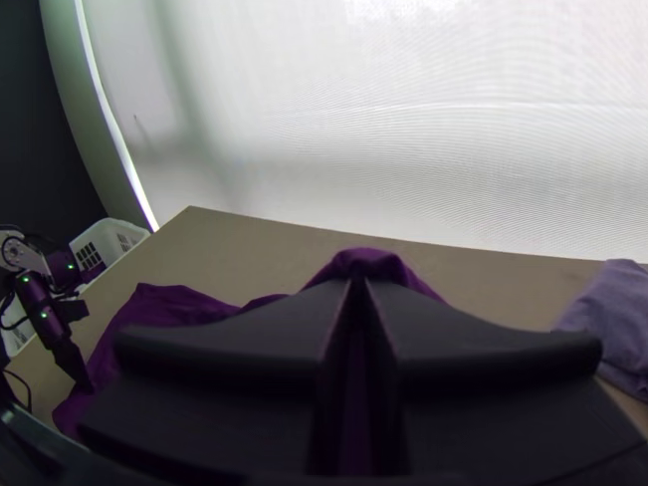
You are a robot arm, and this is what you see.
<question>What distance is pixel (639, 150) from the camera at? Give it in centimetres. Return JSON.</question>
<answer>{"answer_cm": 30.5}</answer>
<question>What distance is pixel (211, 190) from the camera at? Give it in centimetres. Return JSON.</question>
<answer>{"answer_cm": 85.6}</answer>
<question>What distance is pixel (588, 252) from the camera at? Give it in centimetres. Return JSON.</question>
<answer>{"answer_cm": 42.8}</answer>
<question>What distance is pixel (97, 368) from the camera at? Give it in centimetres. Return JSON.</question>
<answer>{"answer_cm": 45.8}</answer>
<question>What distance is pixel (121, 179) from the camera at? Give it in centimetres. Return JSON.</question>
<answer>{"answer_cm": 116.3}</answer>
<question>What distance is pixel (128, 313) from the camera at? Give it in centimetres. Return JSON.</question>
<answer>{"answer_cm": 55.0}</answer>
